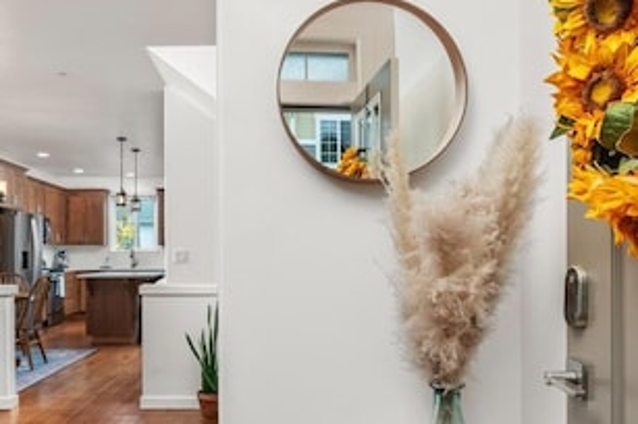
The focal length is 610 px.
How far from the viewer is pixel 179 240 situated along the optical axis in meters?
4.76

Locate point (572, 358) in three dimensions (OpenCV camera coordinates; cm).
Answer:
(42, 25, 105)

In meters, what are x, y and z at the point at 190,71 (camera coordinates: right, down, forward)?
(-0.99, -1.05, 4.65)

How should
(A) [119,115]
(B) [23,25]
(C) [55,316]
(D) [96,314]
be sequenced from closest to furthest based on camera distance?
1. (B) [23,25]
2. (A) [119,115]
3. (D) [96,314]
4. (C) [55,316]

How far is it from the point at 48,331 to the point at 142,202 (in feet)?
10.9

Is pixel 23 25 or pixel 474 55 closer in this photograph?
pixel 474 55

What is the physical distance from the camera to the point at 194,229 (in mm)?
4783

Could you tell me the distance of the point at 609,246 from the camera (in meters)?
0.95

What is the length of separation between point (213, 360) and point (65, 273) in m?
6.94

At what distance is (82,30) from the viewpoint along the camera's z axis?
4.06m

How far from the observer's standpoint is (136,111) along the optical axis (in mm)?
6156

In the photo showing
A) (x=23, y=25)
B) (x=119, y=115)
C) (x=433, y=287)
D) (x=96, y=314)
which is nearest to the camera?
(x=433, y=287)

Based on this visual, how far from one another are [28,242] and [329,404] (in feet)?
25.1

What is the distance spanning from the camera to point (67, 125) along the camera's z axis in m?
6.65

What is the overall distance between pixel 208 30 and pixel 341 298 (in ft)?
9.22

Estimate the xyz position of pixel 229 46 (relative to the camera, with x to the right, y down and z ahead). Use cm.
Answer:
(-28, -49, 188)

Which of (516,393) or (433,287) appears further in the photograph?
(516,393)

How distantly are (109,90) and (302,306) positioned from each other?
4269 mm

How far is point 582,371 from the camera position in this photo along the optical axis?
1.00m

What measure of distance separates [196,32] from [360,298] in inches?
114

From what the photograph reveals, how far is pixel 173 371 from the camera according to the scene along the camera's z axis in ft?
14.7

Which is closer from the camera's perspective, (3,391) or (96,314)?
(3,391)

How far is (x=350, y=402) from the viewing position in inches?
72.2
